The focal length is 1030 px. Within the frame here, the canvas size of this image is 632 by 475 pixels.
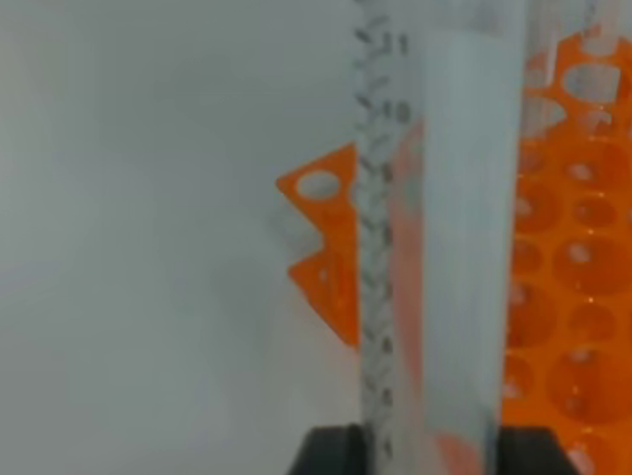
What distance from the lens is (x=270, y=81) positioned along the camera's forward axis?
521mm

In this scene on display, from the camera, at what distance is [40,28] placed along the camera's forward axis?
558 millimetres

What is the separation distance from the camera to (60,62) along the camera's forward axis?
538mm

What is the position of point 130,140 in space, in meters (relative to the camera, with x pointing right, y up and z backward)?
(-0.087, 0.045, -0.494)

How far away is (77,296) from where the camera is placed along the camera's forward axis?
429 mm

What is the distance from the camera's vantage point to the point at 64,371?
1.323ft

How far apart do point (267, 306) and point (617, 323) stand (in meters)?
0.146

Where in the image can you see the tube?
[436, 166]

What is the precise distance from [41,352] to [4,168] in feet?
0.367

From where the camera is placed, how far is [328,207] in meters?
0.394

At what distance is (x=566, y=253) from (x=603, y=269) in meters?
0.014

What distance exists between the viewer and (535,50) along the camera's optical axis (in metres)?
0.420

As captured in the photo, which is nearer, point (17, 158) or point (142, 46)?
point (17, 158)

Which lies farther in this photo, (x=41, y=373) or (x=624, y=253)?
(x=41, y=373)

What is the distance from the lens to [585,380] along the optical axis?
12.95 inches

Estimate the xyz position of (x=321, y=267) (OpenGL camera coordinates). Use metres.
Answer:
(0.002, -0.012, -0.419)

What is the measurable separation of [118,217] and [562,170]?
0.194 metres

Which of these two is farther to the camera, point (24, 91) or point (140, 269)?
point (24, 91)
